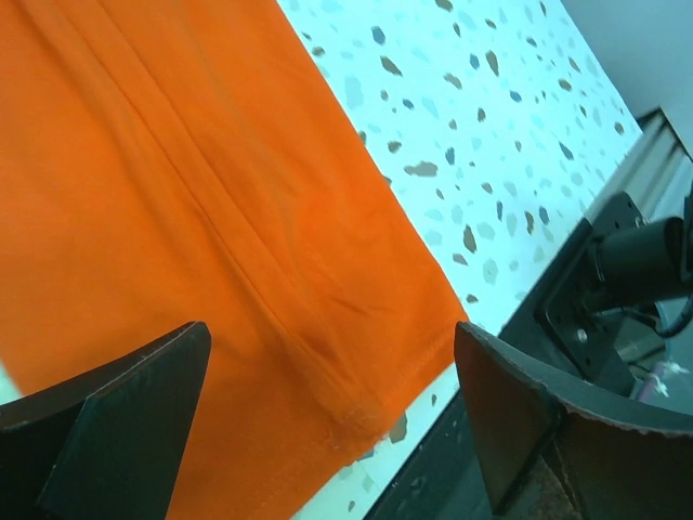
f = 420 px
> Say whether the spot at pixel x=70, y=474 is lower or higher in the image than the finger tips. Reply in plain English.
The spot at pixel x=70, y=474 is lower in the image.
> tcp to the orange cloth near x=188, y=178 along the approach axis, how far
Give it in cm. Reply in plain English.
Measured along the approach axis, the fingertips are short of the orange cloth near x=188, y=178 by 8.8 centimetres.
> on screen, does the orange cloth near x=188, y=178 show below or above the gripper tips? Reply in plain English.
In the frame, the orange cloth near x=188, y=178 is above the gripper tips.
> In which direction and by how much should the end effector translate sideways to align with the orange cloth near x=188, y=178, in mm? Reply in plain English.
Measured sideways from the fingers, the position of the orange cloth near x=188, y=178 is 72 millimetres left.
